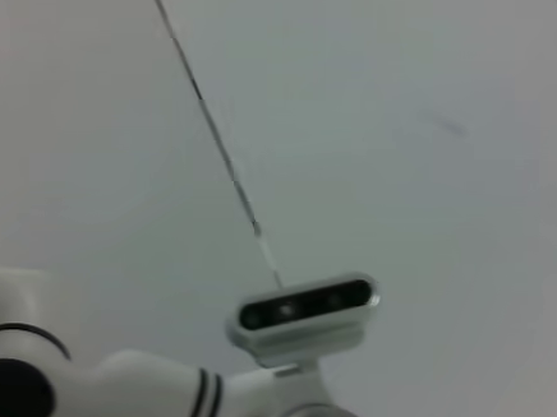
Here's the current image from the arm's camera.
Quick one: depth of pixel <456, 329>? I need it in cm.
78.6
From pixel <97, 79>, how far is pixel <96, 140>? I need it in cm.
6.5
What depth does the camera see pixel <97, 79> at? I need it in cm.
80.3
Estimate the real-world distance between pixel <491, 310> and pixel <505, 27>. I need it in cm.
29.9
Need depth of pixel <505, 27> from the camera. I need it in cm.
82.9
Please report the distance between the lens and pixel <152, 156>. I need it in cm.
79.2
does pixel <96, 140> exceed 50 centimeters in distance from the camera
(Y/N)
Y
Is pixel <19, 36> more than 150 centimeters from where the picture was taken? (Y/N)
N
